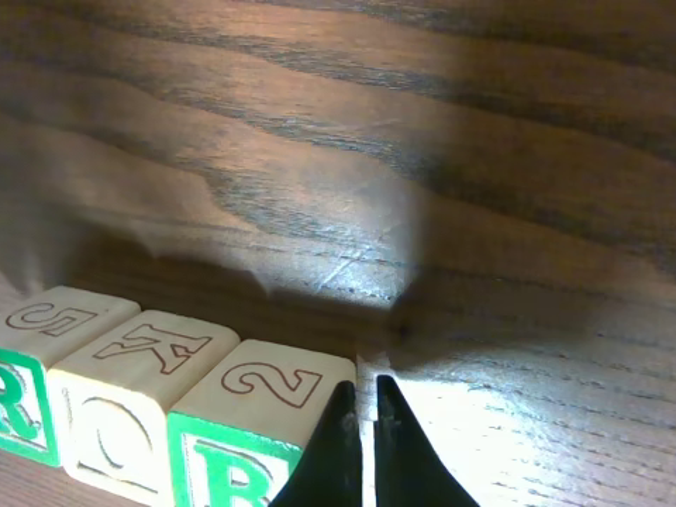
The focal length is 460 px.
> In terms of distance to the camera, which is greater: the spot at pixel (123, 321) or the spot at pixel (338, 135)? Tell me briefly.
I'd go with the spot at pixel (123, 321).
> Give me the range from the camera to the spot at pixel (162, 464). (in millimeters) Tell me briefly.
Its depth is about 94 millimeters.
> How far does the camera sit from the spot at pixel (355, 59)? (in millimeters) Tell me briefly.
87 millimeters from the camera.
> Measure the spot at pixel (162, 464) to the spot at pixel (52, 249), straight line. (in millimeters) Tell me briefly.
Around 72 millimeters.
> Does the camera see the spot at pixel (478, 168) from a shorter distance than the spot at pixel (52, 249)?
Yes
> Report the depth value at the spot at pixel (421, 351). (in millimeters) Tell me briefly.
The camera is 101 millimeters from the spot at pixel (421, 351).
